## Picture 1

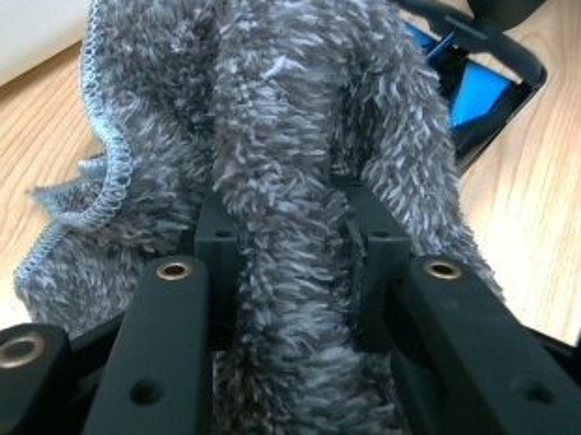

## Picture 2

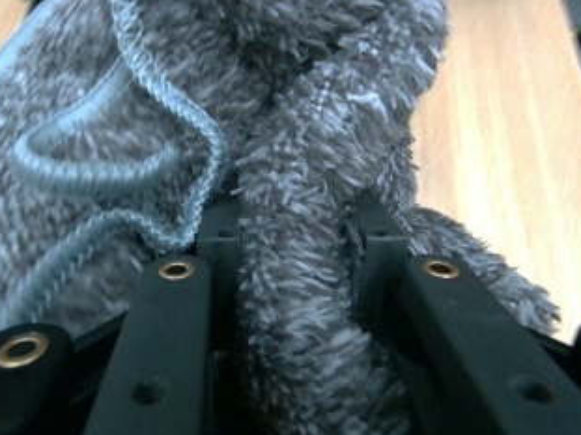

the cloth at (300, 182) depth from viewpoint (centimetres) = 8.6
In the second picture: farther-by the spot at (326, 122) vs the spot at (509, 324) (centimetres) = 2.6
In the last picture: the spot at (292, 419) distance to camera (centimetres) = 7.1
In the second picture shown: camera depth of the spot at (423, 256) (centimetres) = 8.1
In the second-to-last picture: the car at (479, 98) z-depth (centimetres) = 14.2
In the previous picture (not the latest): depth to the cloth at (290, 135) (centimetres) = 8.8
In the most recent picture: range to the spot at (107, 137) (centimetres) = 9.9
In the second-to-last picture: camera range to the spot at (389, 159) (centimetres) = 9.9
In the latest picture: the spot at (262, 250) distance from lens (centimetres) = 8.1
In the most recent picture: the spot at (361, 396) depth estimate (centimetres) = 7.1
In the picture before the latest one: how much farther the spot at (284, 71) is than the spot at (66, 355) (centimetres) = 3.0
